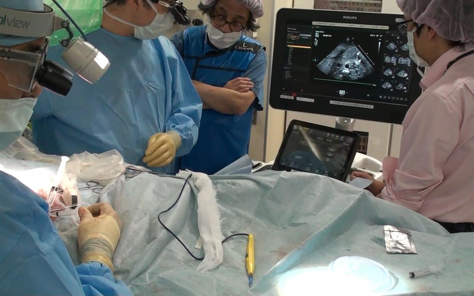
The yellow surgical glove @ (98, 233) is approximately 0.4 ft in width.
The direct distance between the yellow electrocautery pen @ (250, 259) and the yellow surgical glove @ (98, 233) works out to 1.4 ft.
By my estimate, the yellow electrocautery pen is 6.0 ft from the camera.
In this image, the depth of the yellow surgical glove @ (98, 233) is roughly 5.9 ft.
